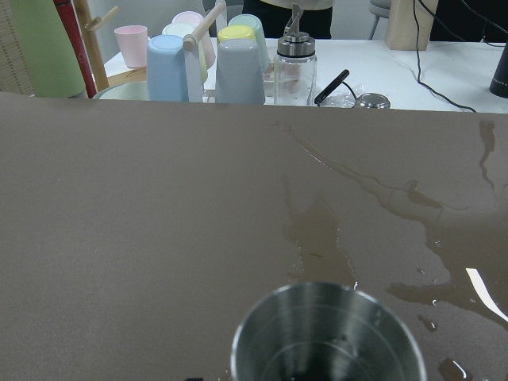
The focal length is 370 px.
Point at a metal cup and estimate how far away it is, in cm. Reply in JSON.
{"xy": [313, 331], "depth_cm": 11.8}
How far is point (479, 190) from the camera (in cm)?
33.1
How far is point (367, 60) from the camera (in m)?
0.91
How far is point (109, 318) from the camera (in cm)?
23.2
